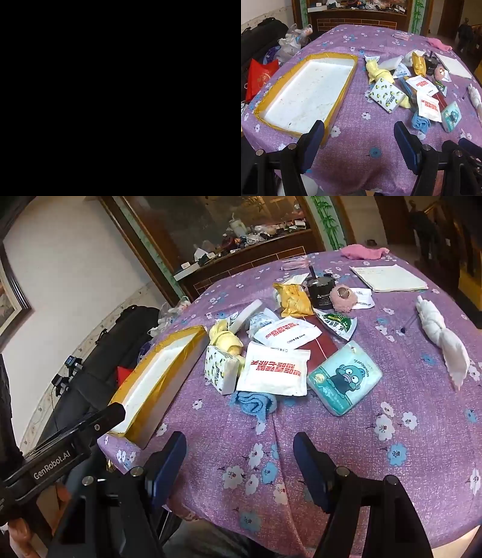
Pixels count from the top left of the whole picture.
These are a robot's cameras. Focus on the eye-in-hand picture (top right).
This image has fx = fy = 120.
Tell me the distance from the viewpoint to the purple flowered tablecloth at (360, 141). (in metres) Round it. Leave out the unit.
0.22
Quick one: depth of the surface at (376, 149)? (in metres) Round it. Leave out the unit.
0.21
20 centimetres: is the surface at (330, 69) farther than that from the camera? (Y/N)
Y.
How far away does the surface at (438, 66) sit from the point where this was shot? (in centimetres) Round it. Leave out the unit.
37
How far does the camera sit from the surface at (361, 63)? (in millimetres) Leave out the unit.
411
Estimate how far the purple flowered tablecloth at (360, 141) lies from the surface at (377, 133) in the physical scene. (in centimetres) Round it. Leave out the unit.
4
